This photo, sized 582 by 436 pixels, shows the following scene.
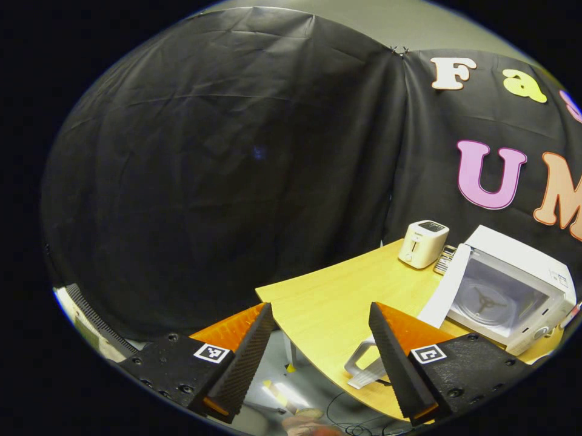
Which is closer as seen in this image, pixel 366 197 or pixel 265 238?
pixel 265 238

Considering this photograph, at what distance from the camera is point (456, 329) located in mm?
270

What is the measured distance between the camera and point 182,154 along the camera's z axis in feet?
1.609

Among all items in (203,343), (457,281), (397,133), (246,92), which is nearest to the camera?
(203,343)

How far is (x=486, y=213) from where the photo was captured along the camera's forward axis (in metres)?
0.481

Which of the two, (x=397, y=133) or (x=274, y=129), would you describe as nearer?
(x=274, y=129)

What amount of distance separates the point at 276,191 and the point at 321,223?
23.5cm

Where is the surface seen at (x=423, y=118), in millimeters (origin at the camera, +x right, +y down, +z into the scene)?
(643, -591, 690)

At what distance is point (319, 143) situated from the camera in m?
0.658

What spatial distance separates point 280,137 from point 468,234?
0.887 metres

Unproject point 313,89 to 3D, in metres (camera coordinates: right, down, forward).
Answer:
(0.058, -0.540, 0.567)

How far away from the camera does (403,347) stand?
0.065 m

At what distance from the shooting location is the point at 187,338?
0.074 metres

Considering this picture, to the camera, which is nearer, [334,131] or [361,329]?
[361,329]

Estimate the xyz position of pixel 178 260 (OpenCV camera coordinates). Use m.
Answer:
(-0.410, 0.167, 0.595)

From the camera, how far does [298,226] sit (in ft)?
2.406

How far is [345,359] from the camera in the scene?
28.3cm

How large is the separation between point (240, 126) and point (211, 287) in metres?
0.662

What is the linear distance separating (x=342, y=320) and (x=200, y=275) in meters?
0.533

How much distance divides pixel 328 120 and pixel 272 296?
69.8cm

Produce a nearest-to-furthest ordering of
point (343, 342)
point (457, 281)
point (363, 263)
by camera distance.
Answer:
point (457, 281) < point (343, 342) < point (363, 263)

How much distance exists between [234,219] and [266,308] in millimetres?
527

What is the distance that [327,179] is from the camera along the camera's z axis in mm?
715
